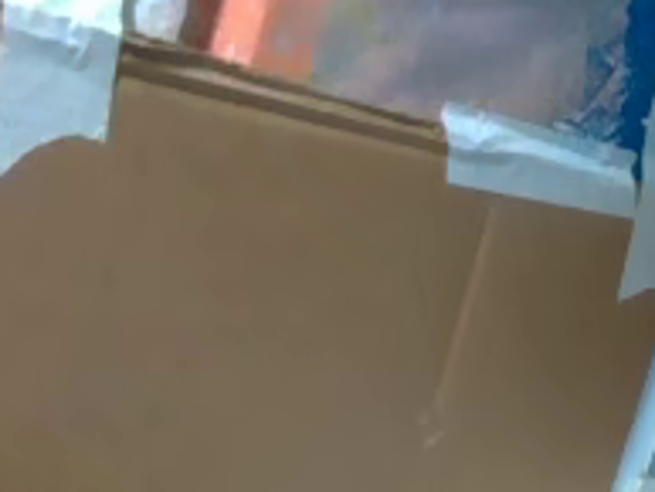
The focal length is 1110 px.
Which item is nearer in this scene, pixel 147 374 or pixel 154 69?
pixel 154 69

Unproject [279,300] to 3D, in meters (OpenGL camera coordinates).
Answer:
(-0.022, -0.029, -0.603)

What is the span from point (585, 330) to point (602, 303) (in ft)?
0.076

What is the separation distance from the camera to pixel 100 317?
0.548 meters

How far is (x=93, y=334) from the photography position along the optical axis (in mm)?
549

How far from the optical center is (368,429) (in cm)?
66.6

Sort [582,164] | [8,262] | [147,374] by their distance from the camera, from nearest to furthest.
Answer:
[8,262] → [147,374] → [582,164]

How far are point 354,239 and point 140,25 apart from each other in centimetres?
16.1

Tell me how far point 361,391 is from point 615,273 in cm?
22.5

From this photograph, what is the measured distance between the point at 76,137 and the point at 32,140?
0.018 meters

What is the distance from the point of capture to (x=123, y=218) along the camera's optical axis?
54.2cm

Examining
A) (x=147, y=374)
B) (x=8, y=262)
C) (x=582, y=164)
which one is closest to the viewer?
(x=8, y=262)

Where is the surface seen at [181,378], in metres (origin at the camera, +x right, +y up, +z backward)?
(-0.069, -0.067, -0.582)

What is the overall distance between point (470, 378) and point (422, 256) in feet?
0.329

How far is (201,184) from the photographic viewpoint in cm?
55.9

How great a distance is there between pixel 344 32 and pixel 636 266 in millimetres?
307

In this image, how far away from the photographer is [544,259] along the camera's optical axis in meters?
0.719

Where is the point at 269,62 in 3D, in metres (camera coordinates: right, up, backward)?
(-0.024, 0.089, -0.573)

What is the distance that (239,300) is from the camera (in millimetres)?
590

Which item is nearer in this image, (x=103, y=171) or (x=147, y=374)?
(x=103, y=171)

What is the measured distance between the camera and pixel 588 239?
0.739m

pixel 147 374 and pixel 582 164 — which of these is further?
pixel 582 164

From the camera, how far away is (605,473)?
0.827 metres
